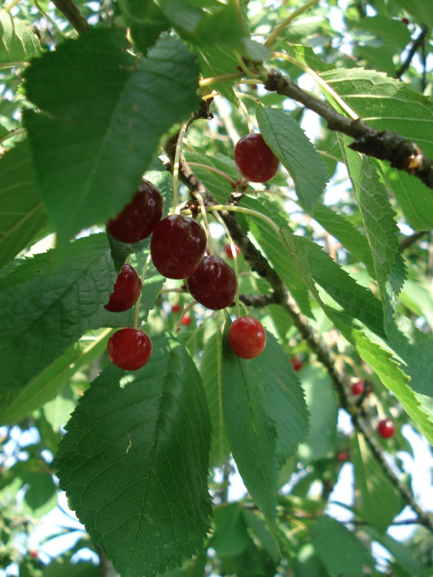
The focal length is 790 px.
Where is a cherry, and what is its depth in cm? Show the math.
Pixel: (177, 246)
Endpoints: (170, 278), (183, 216)
Apparent span = √((183 - 170)² + (278 - 216)²) = 63 px
Real span ≈ 1.9 cm
Distance from the camera = focal length · real span / apparent span = 790 · 1.9 / 63 = 23.8 cm
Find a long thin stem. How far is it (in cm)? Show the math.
Pixel: (318, 82)
Endpoints: (272, 52), (358, 116)
Apparent span = √((358 - 272)² + (116 - 52)²) = 107 px
Real span ≈ 3.5 cm
Distance from the camera = focal length · real span / apparent span = 790 · 3.5 / 107 = 25.8 cm
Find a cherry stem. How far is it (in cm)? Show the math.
Pixel: (233, 260)
Endpoints: (217, 212), (240, 315)
Apparent span = √((240 - 217)² + (315 - 212)²) = 106 px
Real span ≈ 3.9 cm
Distance from the camera = focal length · real span / apparent span = 790 · 3.9 / 106 = 29.1 cm
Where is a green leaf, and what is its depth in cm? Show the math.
Pixel: (103, 116)
Endpoints: (51, 219), (162, 38)
Apparent span = √((162 - 51)² + (219 - 38)²) = 212 px
Real span ≈ 5.0 cm
Distance from the camera = focal length · real span / apparent span = 790 · 5.0 / 212 = 18.6 cm
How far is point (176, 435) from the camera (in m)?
0.29
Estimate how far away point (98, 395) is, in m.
0.29
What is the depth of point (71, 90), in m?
0.19
